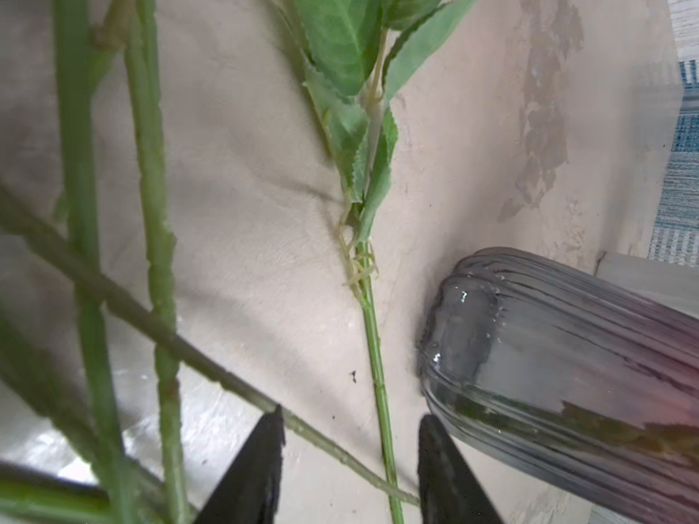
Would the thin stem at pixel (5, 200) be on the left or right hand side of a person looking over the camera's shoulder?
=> left
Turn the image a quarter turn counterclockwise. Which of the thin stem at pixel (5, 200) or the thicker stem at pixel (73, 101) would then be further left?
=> the thicker stem
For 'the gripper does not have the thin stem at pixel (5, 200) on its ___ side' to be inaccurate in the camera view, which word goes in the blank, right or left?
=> left
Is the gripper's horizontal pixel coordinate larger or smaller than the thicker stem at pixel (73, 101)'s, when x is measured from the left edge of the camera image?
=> larger
